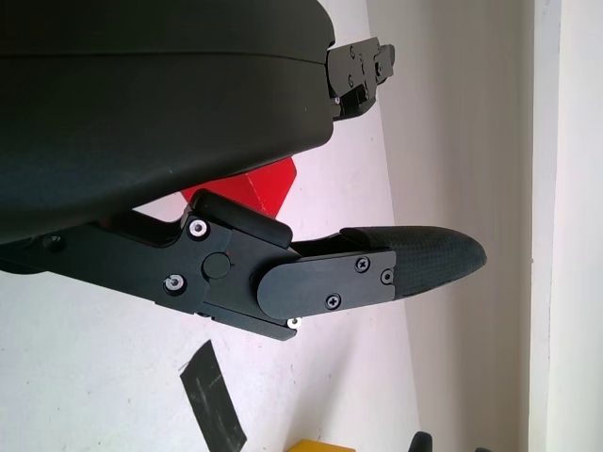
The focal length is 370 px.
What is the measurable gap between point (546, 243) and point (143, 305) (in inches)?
19.63

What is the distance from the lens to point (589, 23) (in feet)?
1.384

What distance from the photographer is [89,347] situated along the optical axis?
14.5 centimetres

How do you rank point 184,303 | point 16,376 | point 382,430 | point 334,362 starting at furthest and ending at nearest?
point 382,430 > point 334,362 > point 16,376 > point 184,303

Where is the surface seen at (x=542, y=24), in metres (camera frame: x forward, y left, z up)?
(0.426, -0.281, 0.230)

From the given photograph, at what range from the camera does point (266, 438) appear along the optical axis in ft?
0.828

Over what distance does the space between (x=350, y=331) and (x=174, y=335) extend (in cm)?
22.5

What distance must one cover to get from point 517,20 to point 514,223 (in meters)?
0.251

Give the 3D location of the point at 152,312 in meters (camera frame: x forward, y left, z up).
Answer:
(0.171, 0.069, -0.042)

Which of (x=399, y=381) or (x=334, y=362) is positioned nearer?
(x=334, y=362)

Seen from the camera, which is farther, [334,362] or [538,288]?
[538,288]

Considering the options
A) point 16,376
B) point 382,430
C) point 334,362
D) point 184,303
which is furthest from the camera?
point 382,430

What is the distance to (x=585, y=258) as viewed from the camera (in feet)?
1.609

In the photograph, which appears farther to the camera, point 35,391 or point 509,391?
point 509,391

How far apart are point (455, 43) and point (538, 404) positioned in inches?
20.98

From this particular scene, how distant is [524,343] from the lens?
53.0cm

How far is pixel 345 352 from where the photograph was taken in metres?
0.356

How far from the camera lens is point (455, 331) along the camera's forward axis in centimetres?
55.7

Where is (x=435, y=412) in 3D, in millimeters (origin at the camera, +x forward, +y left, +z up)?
(613, -225, -319)

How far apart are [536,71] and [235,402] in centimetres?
48.8

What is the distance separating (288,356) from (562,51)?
0.473 metres

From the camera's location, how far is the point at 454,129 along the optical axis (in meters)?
0.495

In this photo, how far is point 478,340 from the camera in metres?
0.549
